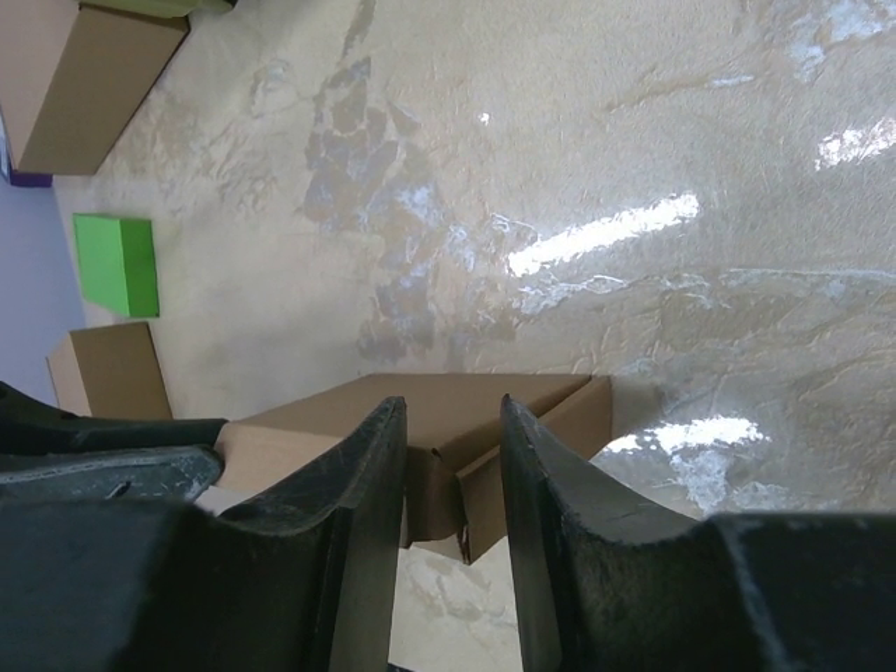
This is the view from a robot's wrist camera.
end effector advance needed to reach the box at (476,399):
0.023 metres
